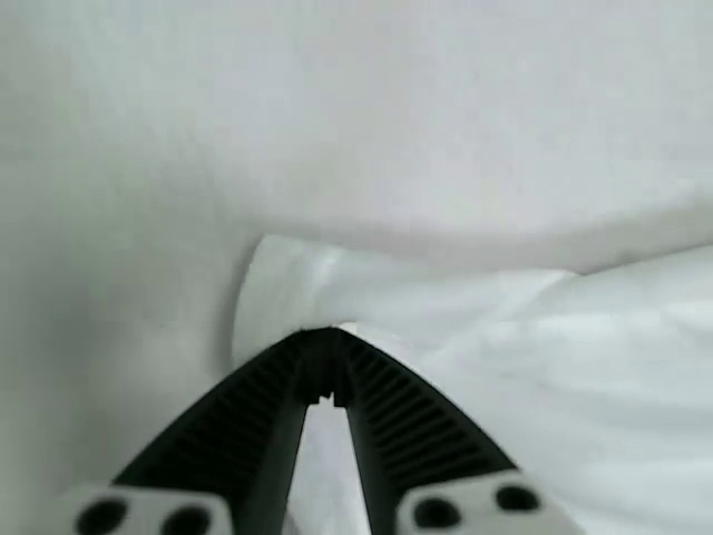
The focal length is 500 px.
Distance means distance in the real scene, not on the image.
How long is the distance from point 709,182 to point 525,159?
45mm

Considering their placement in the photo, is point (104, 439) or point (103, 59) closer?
point (103, 59)

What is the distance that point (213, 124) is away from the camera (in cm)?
11.6

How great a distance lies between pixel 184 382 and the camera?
141mm

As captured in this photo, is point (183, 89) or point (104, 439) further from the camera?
point (104, 439)

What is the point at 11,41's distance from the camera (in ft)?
0.36

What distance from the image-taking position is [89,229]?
0.411 feet

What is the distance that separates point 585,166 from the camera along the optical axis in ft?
0.40

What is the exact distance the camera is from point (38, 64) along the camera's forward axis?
11.2 cm

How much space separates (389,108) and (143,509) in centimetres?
9.3

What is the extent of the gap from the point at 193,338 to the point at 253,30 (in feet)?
0.26

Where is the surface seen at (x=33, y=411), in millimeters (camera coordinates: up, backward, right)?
(-42, -146, -93)

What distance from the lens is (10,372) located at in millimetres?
141

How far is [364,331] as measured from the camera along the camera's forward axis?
5.49 inches

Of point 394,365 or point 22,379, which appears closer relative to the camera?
point 394,365

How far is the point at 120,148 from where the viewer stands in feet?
0.39

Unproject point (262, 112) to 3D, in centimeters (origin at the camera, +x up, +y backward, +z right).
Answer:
(3.6, -11.6, -2.2)

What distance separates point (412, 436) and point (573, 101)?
84 mm

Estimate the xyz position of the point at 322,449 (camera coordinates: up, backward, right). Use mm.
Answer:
(-52, -146, -10)

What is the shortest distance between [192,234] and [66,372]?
5.7 centimetres

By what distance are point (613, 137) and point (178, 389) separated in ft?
0.43
